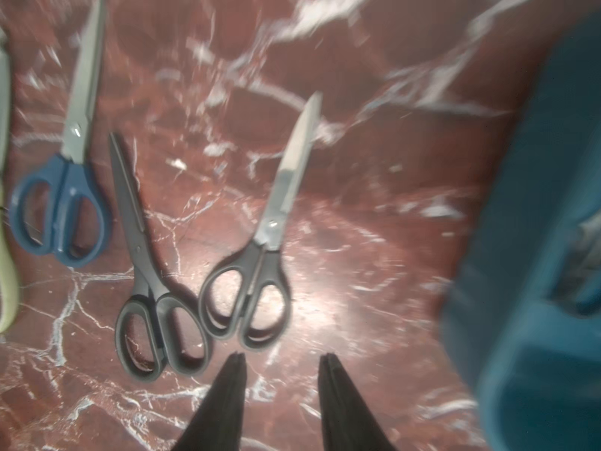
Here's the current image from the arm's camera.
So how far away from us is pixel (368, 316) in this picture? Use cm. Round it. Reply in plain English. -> In this image, the depth of pixel (368, 316) is roughly 19 cm.
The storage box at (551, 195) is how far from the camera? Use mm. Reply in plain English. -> In camera coordinates, the storage box at (551, 195) has a depth of 118 mm.
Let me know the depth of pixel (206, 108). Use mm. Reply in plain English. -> Seen from the camera, pixel (206, 108) lies at a depth of 161 mm.
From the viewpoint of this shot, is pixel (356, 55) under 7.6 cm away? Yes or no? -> No.
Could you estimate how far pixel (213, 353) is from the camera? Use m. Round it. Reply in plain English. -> The camera sees pixel (213, 353) at a depth of 0.20 m.
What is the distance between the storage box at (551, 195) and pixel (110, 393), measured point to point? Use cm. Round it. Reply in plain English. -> The storage box at (551, 195) and pixel (110, 393) are 32 cm apart.
